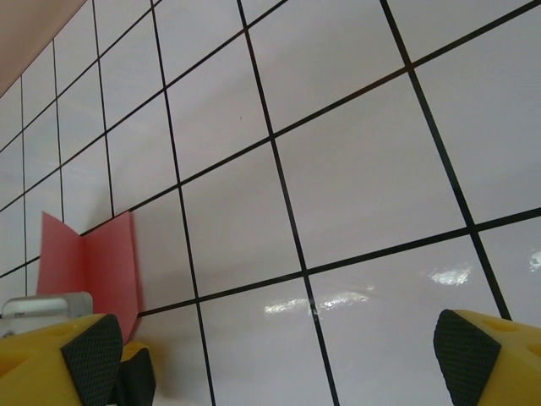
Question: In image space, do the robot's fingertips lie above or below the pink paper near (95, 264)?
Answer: Below

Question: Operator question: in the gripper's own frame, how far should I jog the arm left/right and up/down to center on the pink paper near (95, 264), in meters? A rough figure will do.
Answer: Left by 0.19 meters, down by 0.14 meters

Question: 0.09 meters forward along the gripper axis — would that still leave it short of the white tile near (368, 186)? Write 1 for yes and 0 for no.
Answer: 1

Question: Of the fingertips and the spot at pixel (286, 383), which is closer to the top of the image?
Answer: The fingertips

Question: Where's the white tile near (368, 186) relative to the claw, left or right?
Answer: Right

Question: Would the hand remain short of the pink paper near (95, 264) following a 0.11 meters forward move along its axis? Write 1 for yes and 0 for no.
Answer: 1

